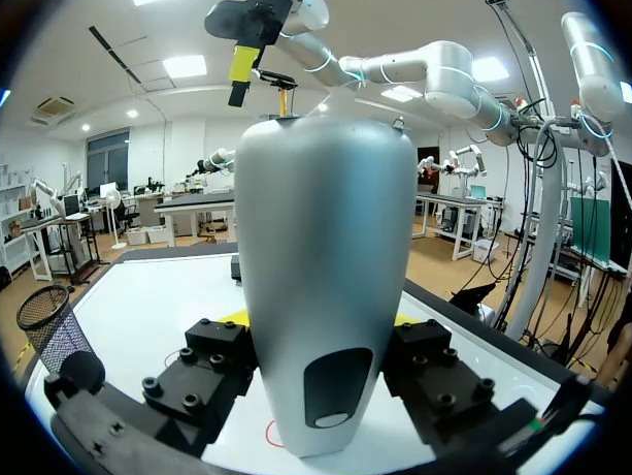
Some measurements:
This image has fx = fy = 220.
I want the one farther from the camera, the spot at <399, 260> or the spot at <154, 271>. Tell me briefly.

The spot at <154, 271>, by depth.

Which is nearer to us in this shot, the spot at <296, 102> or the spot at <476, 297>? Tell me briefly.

It's the spot at <476, 297>.

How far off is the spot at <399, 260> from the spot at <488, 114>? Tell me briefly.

Roughly 63.8 centimeters in a straight line.

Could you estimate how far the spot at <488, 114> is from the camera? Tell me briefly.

38.0 centimeters from the camera.

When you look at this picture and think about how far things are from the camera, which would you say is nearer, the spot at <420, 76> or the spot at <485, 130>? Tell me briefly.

The spot at <420, 76>, by the look of it.

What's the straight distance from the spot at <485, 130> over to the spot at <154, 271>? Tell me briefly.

I'd say 97.4 centimeters.

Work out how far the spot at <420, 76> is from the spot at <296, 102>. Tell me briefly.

About 421.9 centimeters, straight-line.

